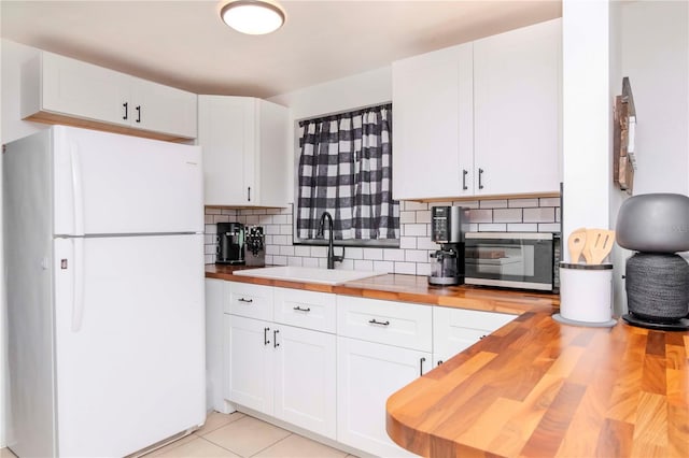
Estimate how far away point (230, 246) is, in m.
3.447
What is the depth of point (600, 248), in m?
1.315
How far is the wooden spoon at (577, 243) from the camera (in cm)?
135.8
